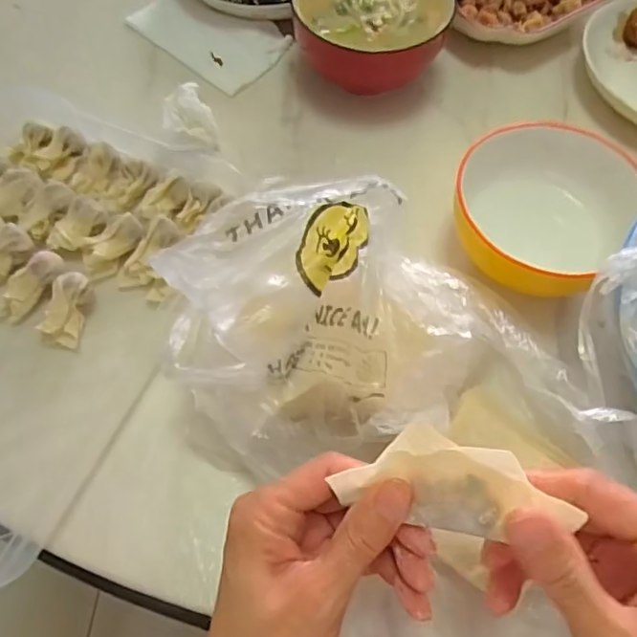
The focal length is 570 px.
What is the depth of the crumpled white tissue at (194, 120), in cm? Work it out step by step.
Endpoints: (191, 82), (191, 141)
Real size: about 4.7 cm
Size in pixels = 141 - 82 = 59 px
Distance = focal length * real size / size in pixels = 570 * 4.7 / 59 = 45.4 cm
